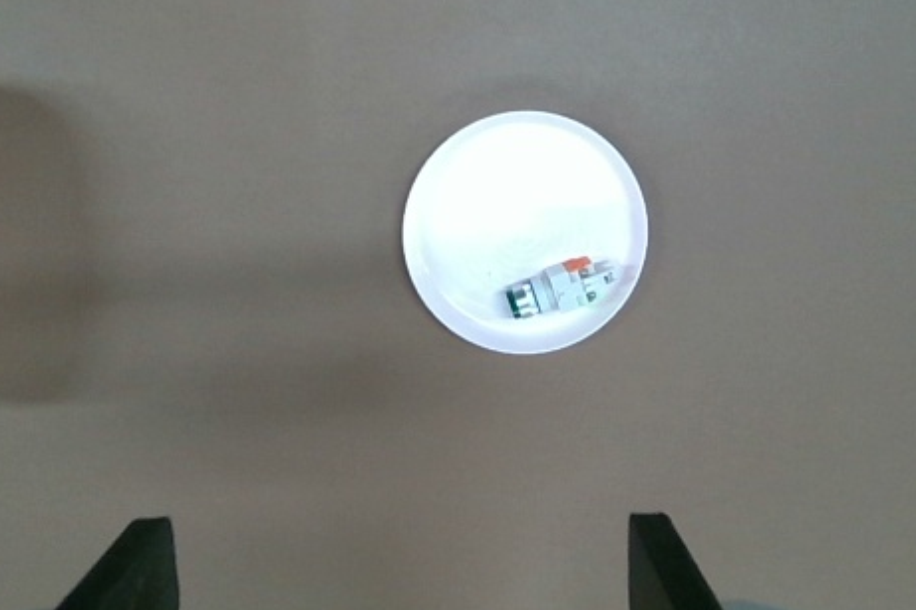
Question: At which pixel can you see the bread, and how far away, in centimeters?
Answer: This photo doesn't show any bread.

